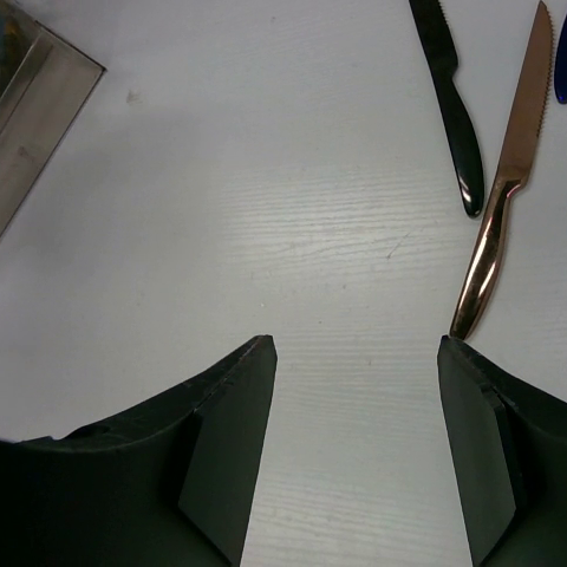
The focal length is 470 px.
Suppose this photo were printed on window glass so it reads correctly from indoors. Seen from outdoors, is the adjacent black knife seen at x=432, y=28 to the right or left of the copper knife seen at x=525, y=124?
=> Right
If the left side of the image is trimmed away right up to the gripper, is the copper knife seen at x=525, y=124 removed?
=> No
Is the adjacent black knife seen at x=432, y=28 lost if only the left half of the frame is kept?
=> Yes
